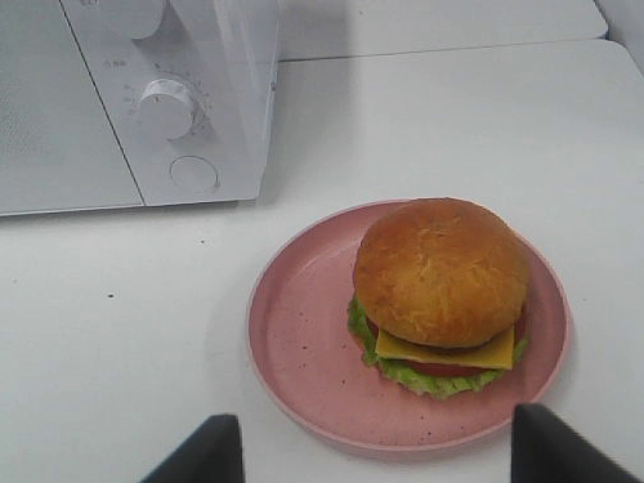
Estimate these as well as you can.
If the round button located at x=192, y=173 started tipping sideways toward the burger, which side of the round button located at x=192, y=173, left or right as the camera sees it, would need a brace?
right
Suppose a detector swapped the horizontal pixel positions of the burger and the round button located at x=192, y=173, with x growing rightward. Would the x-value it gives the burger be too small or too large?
too small
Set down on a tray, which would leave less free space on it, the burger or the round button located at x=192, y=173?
the burger
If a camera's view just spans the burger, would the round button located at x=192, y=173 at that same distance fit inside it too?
yes
